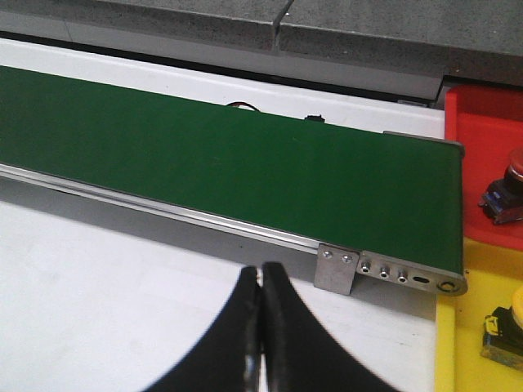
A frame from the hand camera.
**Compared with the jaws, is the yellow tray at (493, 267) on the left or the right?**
right

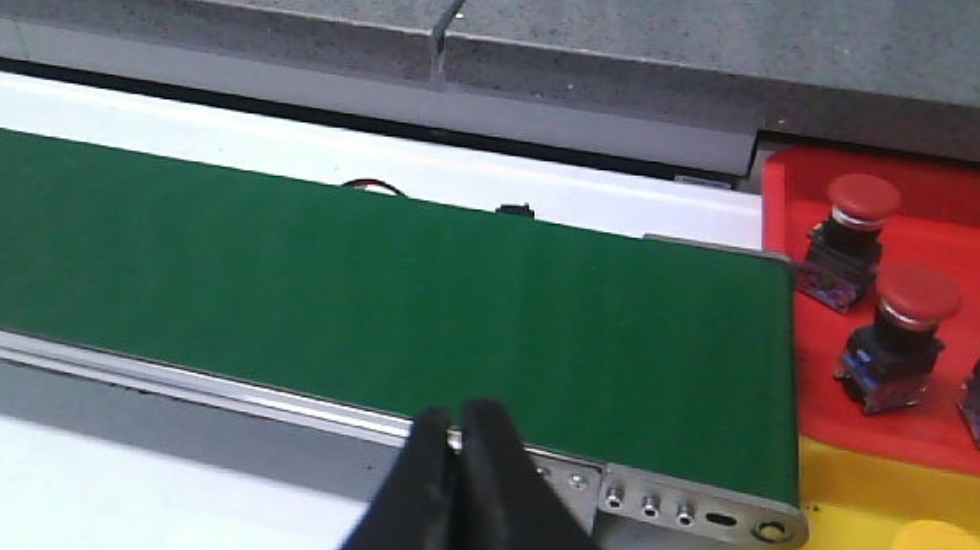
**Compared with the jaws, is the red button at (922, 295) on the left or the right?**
right

